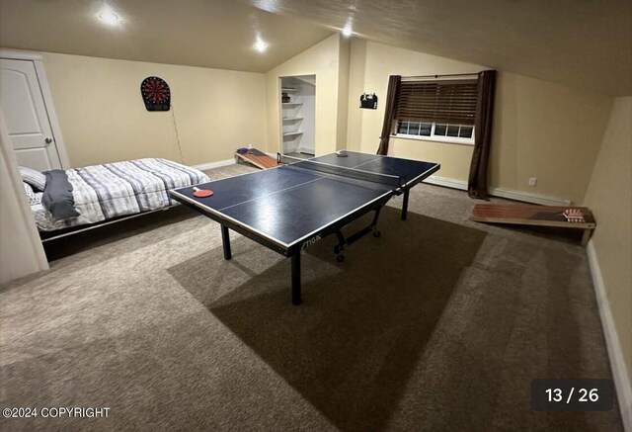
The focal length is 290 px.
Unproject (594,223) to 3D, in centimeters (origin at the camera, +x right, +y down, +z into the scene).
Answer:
(292, 8, 303)

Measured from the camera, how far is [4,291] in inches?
90.5

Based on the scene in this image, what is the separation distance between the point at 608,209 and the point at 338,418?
3.14 meters

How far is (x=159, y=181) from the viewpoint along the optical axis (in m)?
3.36

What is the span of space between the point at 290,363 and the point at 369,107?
507 cm

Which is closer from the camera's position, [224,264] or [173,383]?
[173,383]

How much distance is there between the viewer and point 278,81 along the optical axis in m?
6.59

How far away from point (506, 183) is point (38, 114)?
6930mm

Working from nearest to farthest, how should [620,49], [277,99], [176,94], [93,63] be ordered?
[620,49], [93,63], [176,94], [277,99]

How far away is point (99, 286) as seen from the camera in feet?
7.86

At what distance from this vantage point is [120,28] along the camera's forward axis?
12.6 feet

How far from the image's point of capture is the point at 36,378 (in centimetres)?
162

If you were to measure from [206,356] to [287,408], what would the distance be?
610mm

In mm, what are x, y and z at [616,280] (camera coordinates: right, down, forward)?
(2126, 454, 2043)

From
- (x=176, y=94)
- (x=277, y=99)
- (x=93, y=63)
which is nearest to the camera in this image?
(x=93, y=63)

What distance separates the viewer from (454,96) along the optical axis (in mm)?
4711

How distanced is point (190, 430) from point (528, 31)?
8.62ft

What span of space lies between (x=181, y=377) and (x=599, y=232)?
3.78m

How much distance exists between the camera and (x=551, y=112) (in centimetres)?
394

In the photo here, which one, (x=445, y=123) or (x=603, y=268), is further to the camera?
(x=445, y=123)

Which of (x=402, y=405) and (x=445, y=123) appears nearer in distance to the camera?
(x=402, y=405)

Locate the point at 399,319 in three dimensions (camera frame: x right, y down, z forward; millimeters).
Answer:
(596, 740, 2062)

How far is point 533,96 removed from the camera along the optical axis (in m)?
4.03
